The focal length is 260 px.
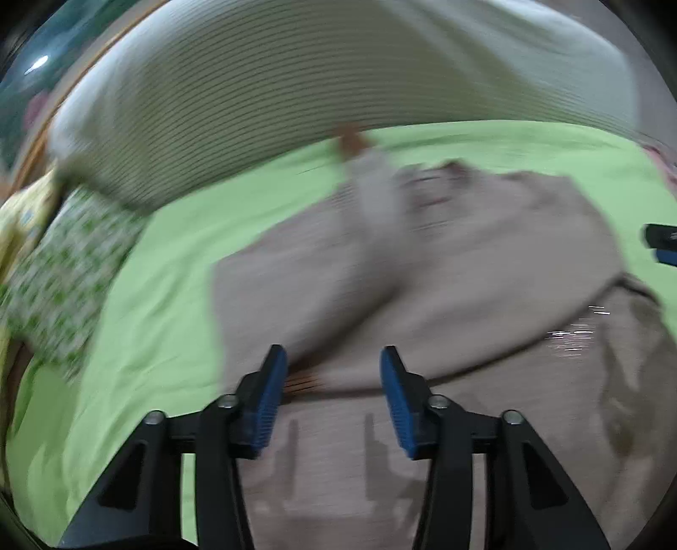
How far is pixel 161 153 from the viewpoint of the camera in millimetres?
352

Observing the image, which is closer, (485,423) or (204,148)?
(485,423)

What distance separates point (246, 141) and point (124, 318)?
347 millimetres

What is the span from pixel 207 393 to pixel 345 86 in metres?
0.415

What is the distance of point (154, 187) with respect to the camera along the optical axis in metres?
0.379

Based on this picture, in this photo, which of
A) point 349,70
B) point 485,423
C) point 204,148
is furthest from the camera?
point 204,148

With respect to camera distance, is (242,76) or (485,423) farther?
(242,76)

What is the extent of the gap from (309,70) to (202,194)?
26.3cm

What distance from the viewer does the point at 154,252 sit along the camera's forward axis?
1.187 ft

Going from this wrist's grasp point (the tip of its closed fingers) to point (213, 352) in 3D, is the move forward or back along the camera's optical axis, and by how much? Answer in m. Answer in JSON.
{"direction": "forward", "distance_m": 0.108}

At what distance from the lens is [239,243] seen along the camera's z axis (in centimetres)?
30.6

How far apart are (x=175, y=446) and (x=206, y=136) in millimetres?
442

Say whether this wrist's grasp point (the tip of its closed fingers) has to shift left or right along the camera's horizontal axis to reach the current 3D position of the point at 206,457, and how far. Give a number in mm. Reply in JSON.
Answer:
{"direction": "left", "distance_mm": 34}

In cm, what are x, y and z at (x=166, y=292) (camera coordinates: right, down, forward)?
(-22.7, 1.1, 30.4)

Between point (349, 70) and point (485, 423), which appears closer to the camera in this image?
point (485, 423)

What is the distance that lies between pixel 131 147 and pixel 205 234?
0.269 metres

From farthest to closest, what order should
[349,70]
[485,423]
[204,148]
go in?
[204,148]
[349,70]
[485,423]

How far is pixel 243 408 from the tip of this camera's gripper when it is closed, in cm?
6.1

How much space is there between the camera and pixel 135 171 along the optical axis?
35.1cm

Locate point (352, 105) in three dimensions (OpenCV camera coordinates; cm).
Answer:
(2.8, -26.1, 31.5)

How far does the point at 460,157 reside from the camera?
0.832 ft

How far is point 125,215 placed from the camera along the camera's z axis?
0.351 m

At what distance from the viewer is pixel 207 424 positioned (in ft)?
0.219

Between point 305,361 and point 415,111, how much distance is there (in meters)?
0.359

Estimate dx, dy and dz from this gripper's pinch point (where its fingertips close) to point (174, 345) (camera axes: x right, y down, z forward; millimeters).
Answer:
(-182, 35, 125)

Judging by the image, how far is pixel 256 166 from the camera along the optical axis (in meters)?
0.367

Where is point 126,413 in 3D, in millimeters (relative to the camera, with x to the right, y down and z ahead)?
(-249, 156, 212)
